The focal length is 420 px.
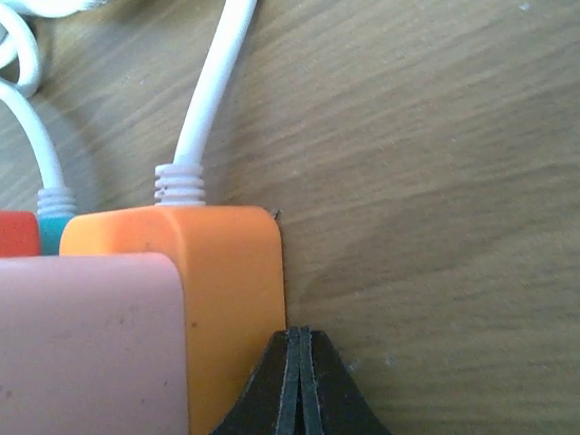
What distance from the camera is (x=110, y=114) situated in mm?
148

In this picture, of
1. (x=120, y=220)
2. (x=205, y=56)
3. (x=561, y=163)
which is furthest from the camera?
(x=205, y=56)

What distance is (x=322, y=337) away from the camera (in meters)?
0.088

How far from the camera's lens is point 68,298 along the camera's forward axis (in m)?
0.062

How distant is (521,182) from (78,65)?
0.160 metres

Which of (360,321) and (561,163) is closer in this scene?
(561,163)

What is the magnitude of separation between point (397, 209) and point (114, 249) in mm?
61

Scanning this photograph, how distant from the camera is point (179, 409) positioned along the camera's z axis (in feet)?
0.243

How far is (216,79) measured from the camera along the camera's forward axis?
0.351 feet

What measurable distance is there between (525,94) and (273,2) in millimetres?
66

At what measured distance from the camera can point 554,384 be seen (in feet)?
0.230

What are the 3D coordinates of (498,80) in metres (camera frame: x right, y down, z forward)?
(0.039, -0.025, 0.075)

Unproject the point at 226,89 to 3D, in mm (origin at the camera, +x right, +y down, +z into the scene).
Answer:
(-18, -36, 115)

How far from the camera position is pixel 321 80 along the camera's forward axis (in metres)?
0.097

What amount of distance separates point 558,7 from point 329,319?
76 millimetres

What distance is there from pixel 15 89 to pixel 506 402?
200 millimetres

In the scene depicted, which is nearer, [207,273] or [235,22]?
[207,273]

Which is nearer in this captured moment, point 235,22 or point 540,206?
point 540,206

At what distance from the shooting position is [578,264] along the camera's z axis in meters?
0.068

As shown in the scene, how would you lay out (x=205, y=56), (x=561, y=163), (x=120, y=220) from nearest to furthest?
(x=561, y=163), (x=120, y=220), (x=205, y=56)

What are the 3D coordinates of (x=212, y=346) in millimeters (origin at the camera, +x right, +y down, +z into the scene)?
(-15, 25, 80)

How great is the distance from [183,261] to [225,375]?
24 millimetres

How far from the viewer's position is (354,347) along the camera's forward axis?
3.63 inches
